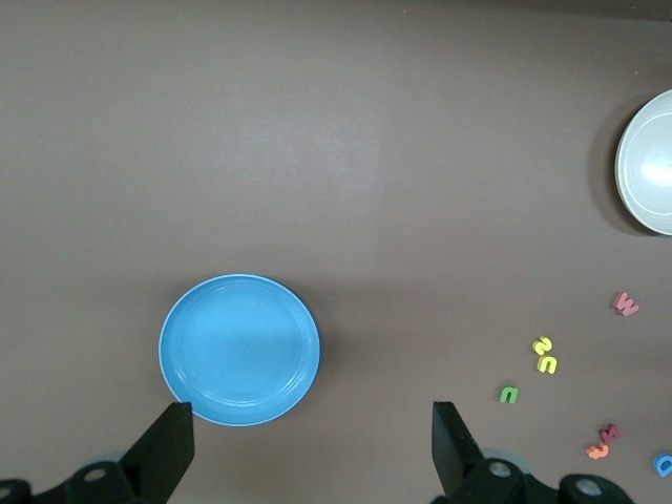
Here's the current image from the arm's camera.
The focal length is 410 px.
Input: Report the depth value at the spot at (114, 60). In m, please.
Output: about 0.476 m
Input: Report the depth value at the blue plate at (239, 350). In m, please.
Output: about 0.529 m
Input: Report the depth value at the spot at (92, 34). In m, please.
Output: about 0.470 m
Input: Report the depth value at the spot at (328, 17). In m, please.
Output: about 0.495 m
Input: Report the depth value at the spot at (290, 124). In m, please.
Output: about 0.505 m
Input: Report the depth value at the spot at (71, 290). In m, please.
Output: about 0.503 m
